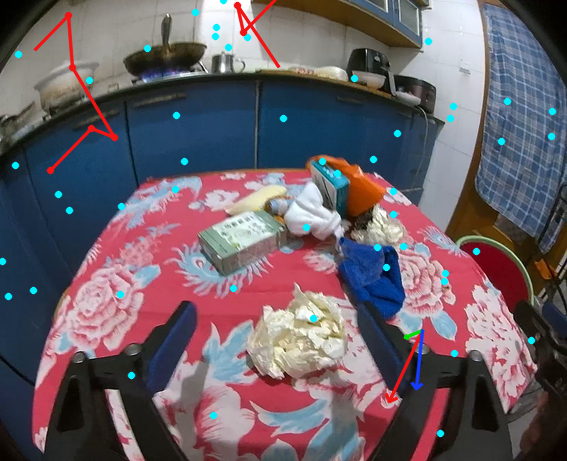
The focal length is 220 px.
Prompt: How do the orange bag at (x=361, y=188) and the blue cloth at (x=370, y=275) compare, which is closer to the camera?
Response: blue cloth

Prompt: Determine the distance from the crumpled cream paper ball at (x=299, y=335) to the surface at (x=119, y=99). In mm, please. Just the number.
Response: 655

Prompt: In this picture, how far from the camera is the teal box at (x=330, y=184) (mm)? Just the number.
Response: 227

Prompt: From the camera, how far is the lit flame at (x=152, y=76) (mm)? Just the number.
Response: 500

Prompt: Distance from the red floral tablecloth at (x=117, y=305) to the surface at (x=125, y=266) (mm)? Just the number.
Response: 61

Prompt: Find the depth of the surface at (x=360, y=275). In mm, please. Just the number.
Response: 196

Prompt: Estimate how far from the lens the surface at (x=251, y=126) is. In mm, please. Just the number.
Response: 595

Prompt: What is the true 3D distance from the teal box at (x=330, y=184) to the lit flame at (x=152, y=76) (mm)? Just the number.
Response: 771

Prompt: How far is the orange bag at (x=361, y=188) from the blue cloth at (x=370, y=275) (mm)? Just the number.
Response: 94

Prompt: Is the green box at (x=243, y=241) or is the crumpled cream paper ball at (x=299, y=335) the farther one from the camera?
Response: green box

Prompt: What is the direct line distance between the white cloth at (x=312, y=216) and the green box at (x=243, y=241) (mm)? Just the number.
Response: 80

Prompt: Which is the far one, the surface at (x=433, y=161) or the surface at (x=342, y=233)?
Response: surface at (x=433, y=161)

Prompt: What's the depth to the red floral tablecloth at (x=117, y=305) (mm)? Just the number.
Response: 175

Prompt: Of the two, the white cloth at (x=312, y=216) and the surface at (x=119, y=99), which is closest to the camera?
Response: white cloth at (x=312, y=216)

